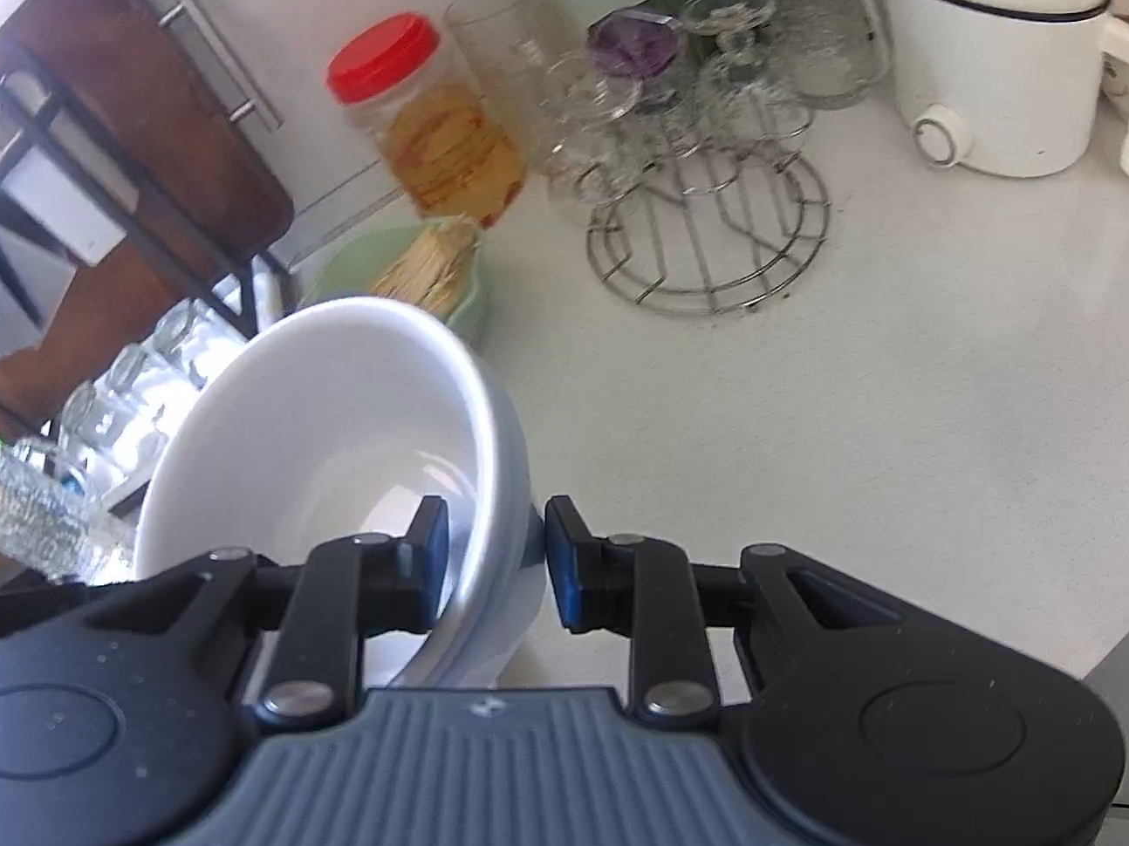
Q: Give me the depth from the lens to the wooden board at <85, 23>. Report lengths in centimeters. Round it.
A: 37 centimeters
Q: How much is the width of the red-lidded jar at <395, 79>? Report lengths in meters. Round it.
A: 0.09 meters
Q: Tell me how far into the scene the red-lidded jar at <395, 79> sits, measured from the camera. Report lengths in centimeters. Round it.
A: 43 centimeters
